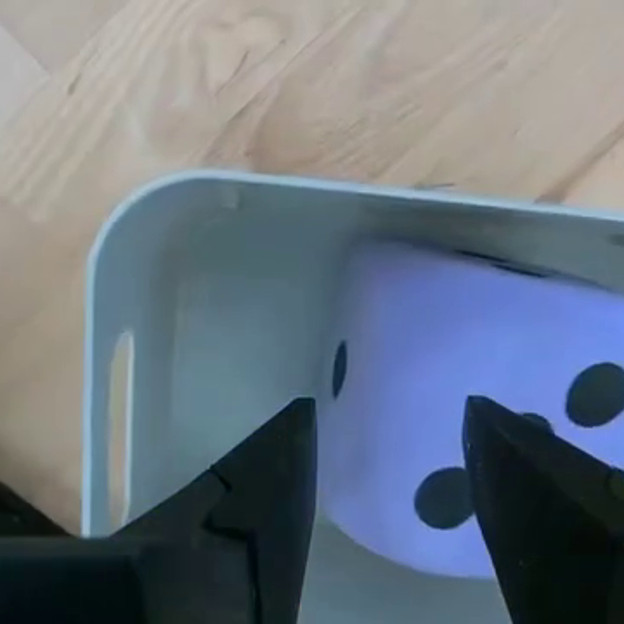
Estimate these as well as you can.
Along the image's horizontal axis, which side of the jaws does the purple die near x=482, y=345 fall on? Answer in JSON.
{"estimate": "right"}
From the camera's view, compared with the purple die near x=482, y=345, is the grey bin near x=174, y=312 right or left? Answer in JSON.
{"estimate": "left"}
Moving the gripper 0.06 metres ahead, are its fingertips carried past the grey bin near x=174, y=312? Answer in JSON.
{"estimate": false}
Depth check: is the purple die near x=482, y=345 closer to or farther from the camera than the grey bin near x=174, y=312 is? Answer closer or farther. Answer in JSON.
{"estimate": "closer"}
